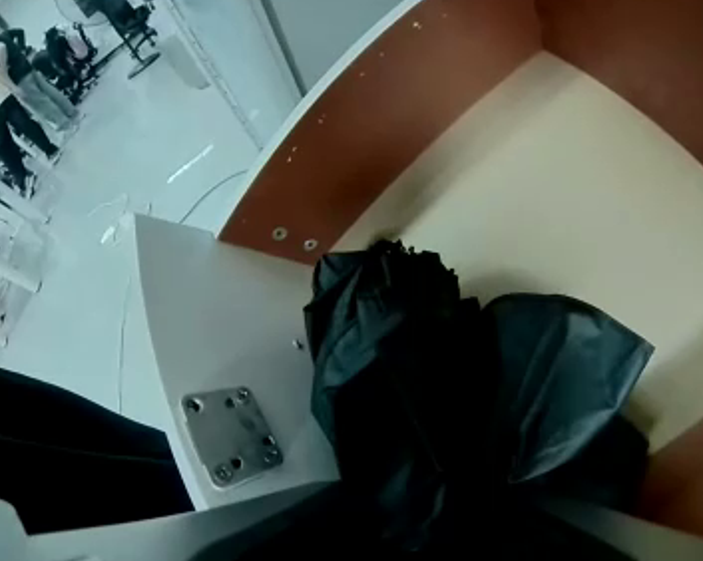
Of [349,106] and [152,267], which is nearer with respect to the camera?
[152,267]

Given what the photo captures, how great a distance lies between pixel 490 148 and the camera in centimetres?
20.4

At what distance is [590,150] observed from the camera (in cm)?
15.9

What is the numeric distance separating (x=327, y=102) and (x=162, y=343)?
0.16 metres

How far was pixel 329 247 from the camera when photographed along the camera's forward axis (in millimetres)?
280

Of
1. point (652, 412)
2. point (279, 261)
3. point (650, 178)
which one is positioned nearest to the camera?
point (652, 412)

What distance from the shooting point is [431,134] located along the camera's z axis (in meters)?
0.23

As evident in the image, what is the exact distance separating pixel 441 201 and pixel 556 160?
3.48 inches

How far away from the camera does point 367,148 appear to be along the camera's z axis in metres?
0.22

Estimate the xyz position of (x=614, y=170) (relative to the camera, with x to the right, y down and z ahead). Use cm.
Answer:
(16.3, -8.1, 14.7)

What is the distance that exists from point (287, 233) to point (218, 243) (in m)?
0.05

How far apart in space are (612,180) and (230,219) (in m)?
0.25

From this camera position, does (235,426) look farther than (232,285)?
No

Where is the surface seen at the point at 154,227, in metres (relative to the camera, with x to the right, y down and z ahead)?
(-0.123, -0.035, 0.181)

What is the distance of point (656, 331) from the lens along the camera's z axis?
0.382ft

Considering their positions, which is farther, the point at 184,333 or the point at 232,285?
the point at 232,285

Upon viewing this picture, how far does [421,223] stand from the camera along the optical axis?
9.04 inches

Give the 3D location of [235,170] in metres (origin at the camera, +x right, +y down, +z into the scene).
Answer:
(-0.423, -0.403, 1.101)

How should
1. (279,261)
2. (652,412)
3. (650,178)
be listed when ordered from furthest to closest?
(279,261)
(650,178)
(652,412)

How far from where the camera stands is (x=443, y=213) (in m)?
0.22

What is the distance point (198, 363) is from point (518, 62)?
29.5cm

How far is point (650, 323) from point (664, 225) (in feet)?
0.21

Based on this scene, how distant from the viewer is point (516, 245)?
18.1 centimetres
